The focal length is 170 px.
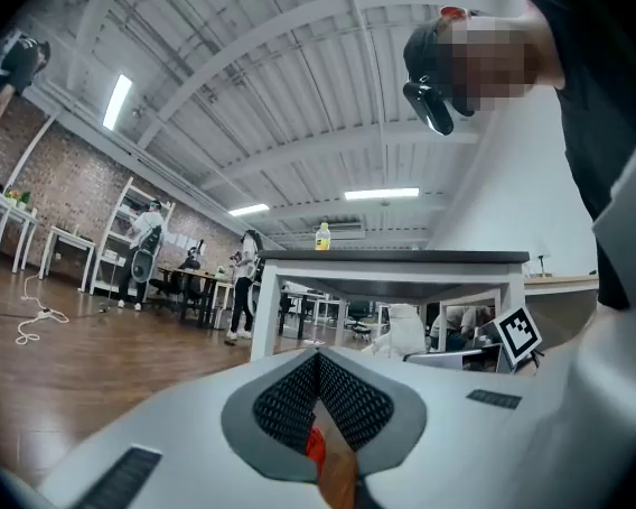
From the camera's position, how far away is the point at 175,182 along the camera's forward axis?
3.103 m

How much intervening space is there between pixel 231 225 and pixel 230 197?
97.8 centimetres

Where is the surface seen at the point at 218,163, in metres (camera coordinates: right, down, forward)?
(-2.099, -1.960, 3.068)

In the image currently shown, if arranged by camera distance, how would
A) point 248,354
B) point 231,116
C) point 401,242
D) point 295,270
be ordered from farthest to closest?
point 401,242 > point 231,116 > point 248,354 > point 295,270

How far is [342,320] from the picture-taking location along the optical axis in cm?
145.5

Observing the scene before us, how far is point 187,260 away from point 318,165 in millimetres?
3103

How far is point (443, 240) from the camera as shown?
3713 mm

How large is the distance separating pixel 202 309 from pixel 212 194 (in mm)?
3355

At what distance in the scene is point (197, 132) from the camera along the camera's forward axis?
228.5 cm

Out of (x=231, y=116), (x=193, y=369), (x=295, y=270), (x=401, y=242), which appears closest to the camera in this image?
(x=295, y=270)

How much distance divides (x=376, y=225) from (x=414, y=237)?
1257 mm

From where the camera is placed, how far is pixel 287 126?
2268 mm

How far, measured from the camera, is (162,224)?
2806mm

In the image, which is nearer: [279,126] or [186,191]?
[279,126]

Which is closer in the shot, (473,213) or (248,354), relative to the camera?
(248,354)

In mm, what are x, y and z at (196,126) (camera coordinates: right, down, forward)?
(-2090, -2241, 2148)

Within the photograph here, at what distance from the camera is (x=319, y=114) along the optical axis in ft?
6.759

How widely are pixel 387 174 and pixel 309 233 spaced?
3.052 metres

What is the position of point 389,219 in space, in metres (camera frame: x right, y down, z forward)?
(2.031, -1.023, 4.581)

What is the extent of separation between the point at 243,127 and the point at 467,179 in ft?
12.759

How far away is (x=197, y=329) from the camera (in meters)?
1.961

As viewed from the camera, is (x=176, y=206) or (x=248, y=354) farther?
(x=176, y=206)

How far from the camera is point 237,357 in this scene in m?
1.369
